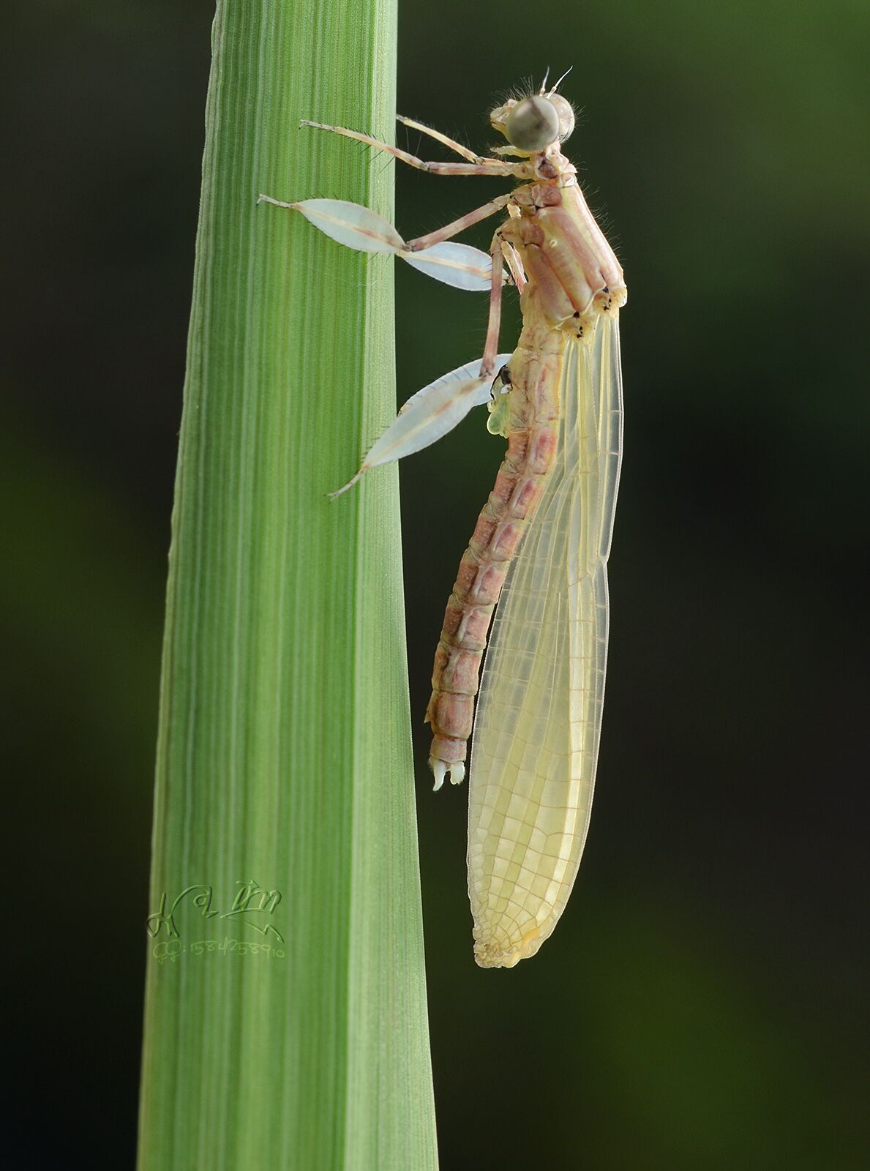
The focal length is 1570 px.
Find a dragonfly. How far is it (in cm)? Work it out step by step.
Position in the image: (520, 514)
Endpoints: (513, 99), (527, 957)
Size in pixels = √((527 − 513)² + (957 − 99)²) = 858 px
Physical size ≈ 2.4 cm
Depth = focal length × physical size / size in pixels = 1570 × 2.4 / 858 = 4.4 cm
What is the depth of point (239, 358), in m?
0.032
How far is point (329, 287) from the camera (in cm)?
3.3
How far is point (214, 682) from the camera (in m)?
0.031
